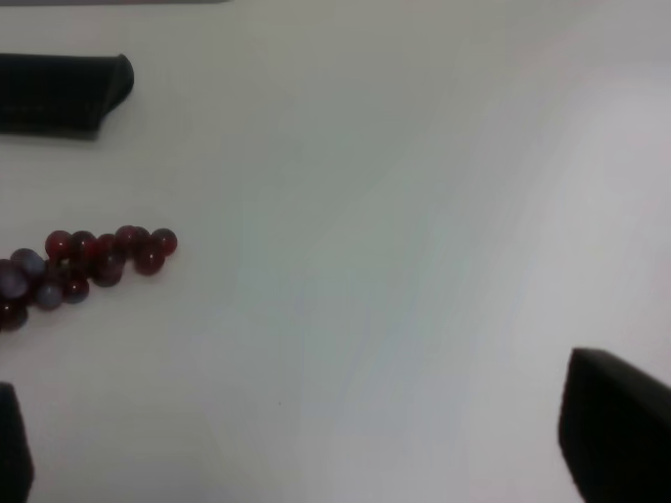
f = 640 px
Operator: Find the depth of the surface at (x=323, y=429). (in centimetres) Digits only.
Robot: 37.0
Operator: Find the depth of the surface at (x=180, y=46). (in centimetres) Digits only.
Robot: 56.2
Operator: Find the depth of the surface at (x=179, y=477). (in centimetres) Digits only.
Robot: 35.7
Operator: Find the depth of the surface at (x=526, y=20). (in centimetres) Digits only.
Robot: 56.8
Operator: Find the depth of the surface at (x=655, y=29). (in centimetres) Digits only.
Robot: 55.8
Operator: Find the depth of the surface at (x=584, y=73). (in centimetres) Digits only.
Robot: 52.8
